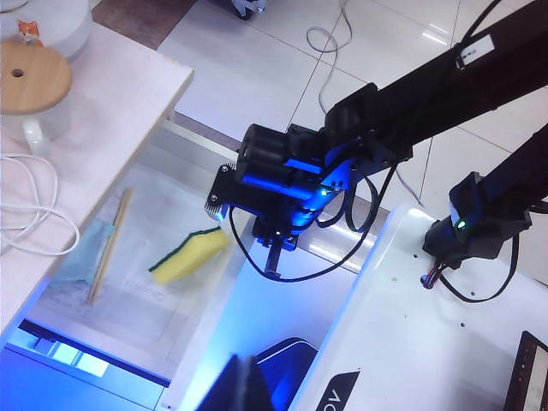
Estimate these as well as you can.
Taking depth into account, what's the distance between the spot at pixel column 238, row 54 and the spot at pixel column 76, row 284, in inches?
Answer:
54.4
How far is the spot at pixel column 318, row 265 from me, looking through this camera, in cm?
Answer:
132.4
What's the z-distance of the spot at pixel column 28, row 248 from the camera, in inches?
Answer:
16.7
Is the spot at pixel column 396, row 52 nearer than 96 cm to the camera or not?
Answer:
no
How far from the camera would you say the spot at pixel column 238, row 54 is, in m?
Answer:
1.698
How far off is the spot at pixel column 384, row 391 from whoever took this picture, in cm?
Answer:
45.5
